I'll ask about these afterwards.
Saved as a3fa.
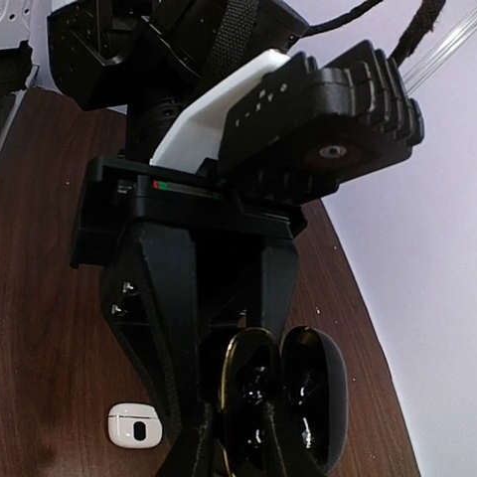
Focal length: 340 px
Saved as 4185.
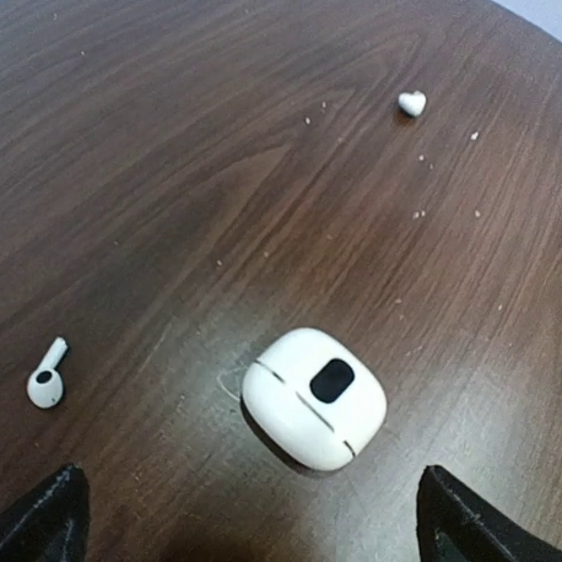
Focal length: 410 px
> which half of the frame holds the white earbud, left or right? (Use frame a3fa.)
Left
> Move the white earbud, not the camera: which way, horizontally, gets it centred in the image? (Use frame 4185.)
Right
